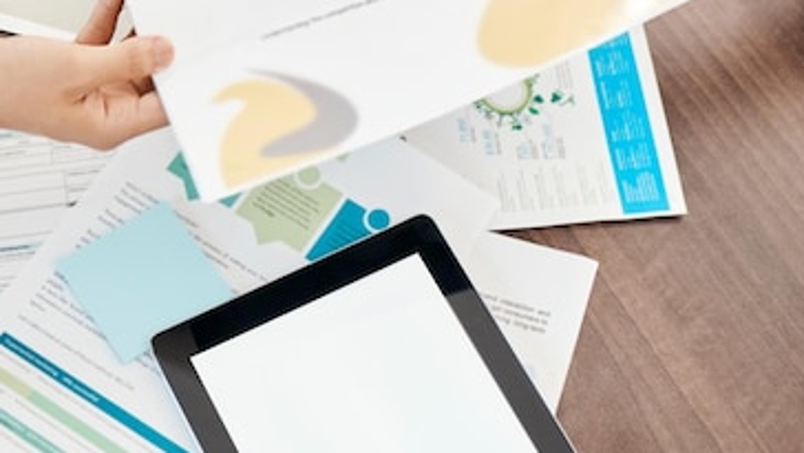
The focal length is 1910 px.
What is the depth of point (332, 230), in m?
1.09
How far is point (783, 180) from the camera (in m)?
1.14
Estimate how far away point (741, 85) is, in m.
1.16
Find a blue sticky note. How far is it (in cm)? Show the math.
Pixel: (142, 279)
Edges: (76, 299), (208, 259)
Size in the image = sqrt((208 - 76)^2 + (299 - 259)^2) = 138 px
Actual size: about 7.7 cm
Depth = focal length * actual size / size in the image = 1910 * 7.7 / 138 = 106.6 cm
